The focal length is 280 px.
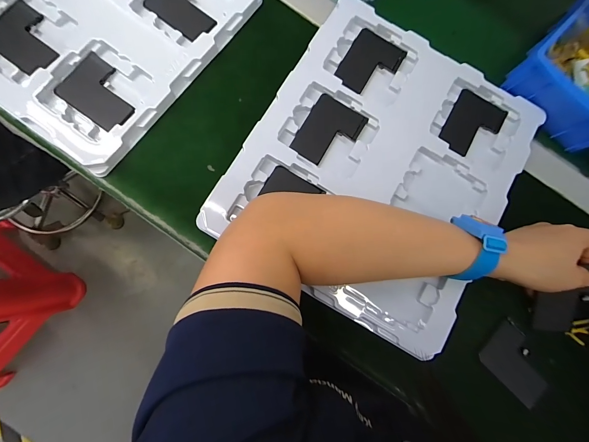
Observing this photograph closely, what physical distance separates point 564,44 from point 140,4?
1.731 feet

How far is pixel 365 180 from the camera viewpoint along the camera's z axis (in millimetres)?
307

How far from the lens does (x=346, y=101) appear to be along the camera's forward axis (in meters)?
0.323

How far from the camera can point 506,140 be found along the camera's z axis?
13.09 inches

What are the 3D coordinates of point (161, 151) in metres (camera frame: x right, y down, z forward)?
(-0.144, -0.075, 0.305)

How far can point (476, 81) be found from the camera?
338 mm

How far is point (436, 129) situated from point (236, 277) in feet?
0.940

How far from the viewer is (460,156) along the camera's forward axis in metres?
0.326

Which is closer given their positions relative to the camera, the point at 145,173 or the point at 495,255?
the point at 495,255

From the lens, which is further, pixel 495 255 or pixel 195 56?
pixel 195 56

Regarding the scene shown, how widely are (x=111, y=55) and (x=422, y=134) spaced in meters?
0.359

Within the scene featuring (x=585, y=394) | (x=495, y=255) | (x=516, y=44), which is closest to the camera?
(x=495, y=255)

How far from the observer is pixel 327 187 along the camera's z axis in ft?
0.993

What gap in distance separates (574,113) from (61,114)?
1.816 feet

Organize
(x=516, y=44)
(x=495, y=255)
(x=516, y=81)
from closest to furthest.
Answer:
(x=495, y=255) < (x=516, y=81) < (x=516, y=44)

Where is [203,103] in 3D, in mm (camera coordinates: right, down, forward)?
(-104, -133, 321)

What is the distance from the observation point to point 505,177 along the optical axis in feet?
1.056

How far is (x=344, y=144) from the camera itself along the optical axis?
31.8cm

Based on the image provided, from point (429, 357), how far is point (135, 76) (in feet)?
1.426

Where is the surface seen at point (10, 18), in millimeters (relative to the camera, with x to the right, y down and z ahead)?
(-311, -222, 309)

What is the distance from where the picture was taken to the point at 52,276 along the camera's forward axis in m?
0.887

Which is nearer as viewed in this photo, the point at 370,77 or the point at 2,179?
the point at 370,77

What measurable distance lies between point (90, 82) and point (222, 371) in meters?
0.330
